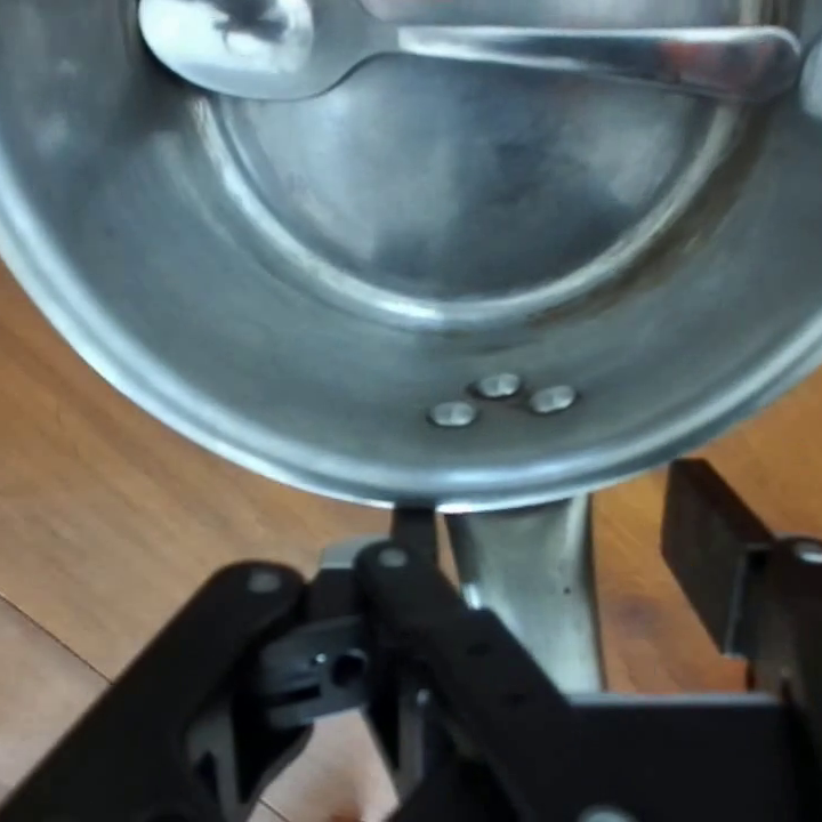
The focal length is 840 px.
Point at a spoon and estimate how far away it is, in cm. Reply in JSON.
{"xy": [268, 49], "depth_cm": 18.4}
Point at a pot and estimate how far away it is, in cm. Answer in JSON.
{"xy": [451, 281], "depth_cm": 21.1}
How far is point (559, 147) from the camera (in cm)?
19.9
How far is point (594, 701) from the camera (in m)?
0.095
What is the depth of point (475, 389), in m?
0.177
